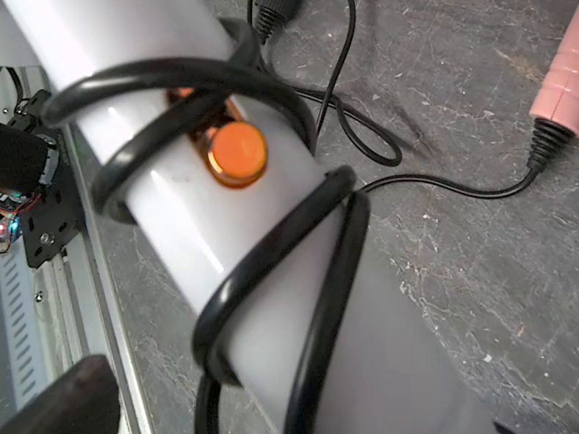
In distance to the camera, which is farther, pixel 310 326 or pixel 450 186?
pixel 450 186

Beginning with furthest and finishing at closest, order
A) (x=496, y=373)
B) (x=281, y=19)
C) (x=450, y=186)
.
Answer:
(x=281, y=19)
(x=450, y=186)
(x=496, y=373)

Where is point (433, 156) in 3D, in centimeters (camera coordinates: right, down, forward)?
(10.3, -4.0, 33.9)

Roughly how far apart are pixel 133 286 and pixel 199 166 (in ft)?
1.328

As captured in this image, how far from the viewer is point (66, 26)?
0.088 m

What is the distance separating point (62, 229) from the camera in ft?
1.743

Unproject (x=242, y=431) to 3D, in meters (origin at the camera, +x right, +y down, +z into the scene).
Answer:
(-0.028, 0.133, 0.381)

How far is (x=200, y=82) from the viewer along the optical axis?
0.082 metres

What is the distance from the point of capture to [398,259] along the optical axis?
0.341m

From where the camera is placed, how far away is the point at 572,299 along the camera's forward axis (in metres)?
0.278

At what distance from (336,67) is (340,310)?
311 millimetres

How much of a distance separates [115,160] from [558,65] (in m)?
0.276

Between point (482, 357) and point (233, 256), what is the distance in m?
0.259

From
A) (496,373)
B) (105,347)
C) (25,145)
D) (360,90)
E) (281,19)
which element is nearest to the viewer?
(496,373)

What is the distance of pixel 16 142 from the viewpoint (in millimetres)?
528

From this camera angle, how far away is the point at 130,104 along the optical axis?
0.085 m

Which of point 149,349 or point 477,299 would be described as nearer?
point 477,299

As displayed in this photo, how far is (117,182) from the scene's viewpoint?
8.9 cm

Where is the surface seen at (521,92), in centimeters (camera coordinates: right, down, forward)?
(15.9, -7.9, 31.1)

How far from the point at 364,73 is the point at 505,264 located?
0.175 m

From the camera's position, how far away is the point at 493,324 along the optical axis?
30.0 cm

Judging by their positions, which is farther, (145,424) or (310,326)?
(145,424)

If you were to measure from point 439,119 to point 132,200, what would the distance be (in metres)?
0.291
